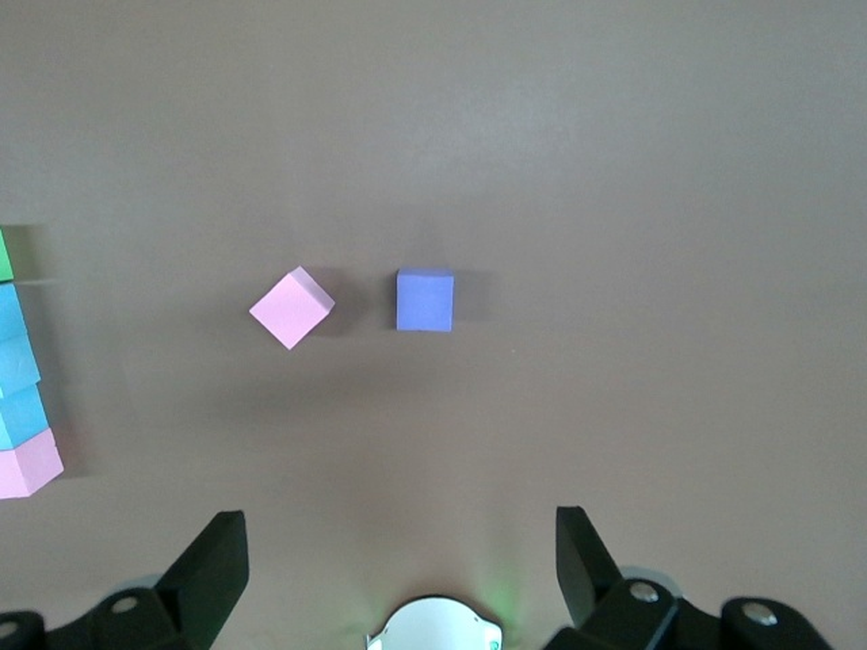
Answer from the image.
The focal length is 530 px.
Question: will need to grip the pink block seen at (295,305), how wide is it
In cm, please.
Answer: Something like 7.1 cm.

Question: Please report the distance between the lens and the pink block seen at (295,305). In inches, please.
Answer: It's 21.8 in away.

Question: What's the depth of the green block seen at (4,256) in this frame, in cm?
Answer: Roughly 58.9 cm.

